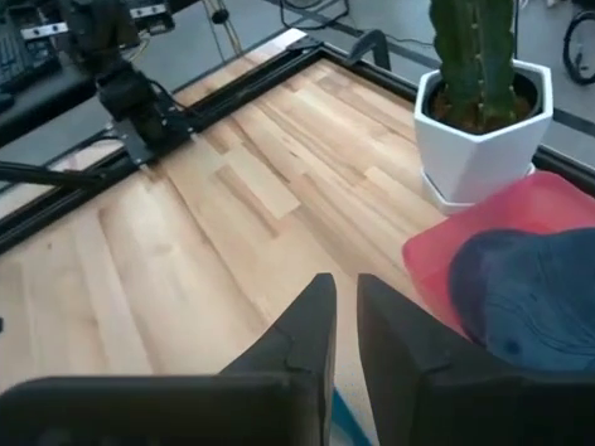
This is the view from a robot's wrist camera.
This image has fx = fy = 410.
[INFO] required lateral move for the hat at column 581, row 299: Right
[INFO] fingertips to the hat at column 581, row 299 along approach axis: 18.1 centimetres
